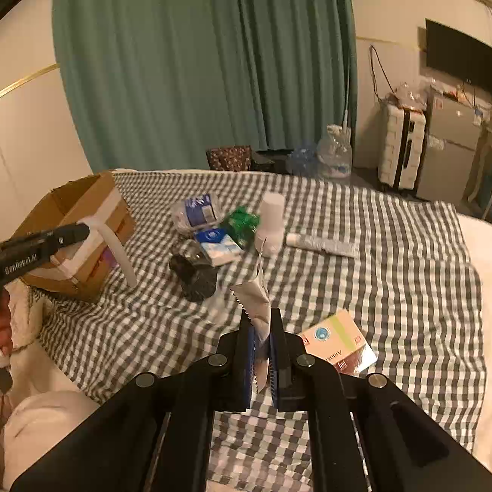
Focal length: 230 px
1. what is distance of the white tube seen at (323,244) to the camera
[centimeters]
It's roughly 34.7 centimeters from the lens.
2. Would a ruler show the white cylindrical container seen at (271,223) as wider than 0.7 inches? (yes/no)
Yes.
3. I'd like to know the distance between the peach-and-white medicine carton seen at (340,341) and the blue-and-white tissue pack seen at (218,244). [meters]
Just about 0.228 meters.
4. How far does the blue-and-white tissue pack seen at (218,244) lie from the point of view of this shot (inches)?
About 14.2 inches.
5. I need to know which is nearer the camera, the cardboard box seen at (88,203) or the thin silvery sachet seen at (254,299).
Should be the thin silvery sachet.
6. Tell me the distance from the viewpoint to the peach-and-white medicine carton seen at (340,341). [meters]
Looks like 0.225 meters.
